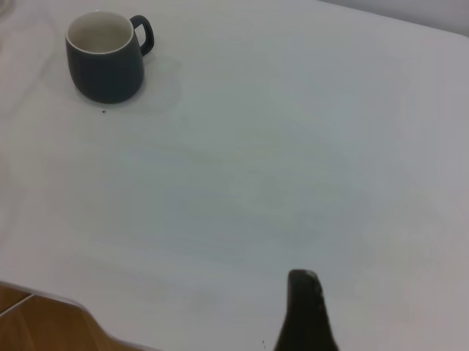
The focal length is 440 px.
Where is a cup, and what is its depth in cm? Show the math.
Pixel: (105, 51)
Opposite edges: (67, 57), (142, 57)
Size in the image = 142 - 67 = 75 px
Physical size ~ 9.1 cm
Depth = focal length * physical size / size in the image = 440 * 9.1 / 75 = 53.4 cm
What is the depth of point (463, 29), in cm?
72.0
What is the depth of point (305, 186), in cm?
54.8
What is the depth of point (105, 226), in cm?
50.4
